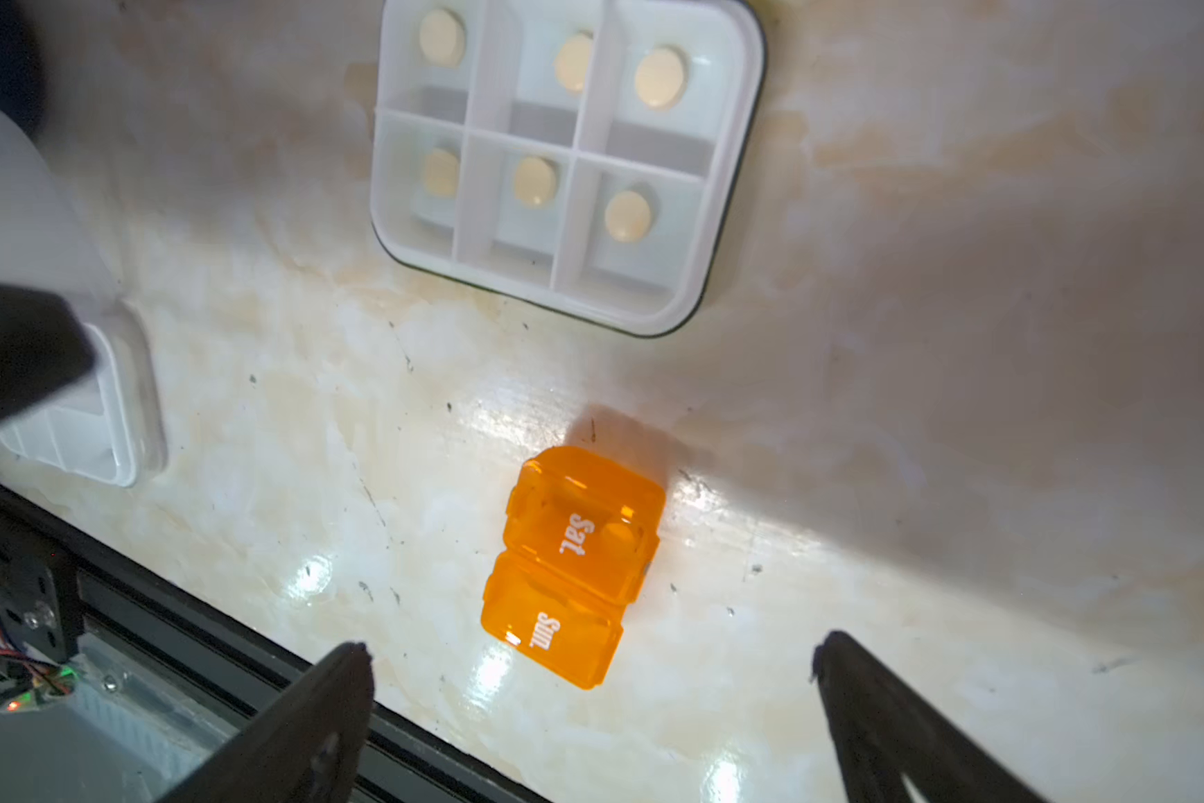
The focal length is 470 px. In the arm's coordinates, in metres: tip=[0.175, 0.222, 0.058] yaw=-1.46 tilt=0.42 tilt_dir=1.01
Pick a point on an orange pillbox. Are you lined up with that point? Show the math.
Orange pillbox: at (570, 568)
Where the gripper would land: (639, 584)
Error right in the image ≈ -0.019 m
Error up in the image ≈ 0.002 m
Image right, in the arm's axes = (cos(yaw), sin(yaw)) = (cos(-1.46), sin(-1.46)) = (0.111, -0.994)
Image up, in the arm's axes = (-sin(yaw), cos(yaw)) = (0.994, 0.111)
Move = error right × image right + error up × image up = -0.019 × (0.111, -0.994) + 0.002 × (0.994, 0.111) = (0.000, 0.019) m
Goal = tip + move = (0.175, 0.222) + (0.000, 0.019) = (0.175, 0.241) m
Length of the move = √(0.000² + 0.019²) = 0.019 m
Lined up (within 0.02 m)? 0.019 < 0.02, so yes
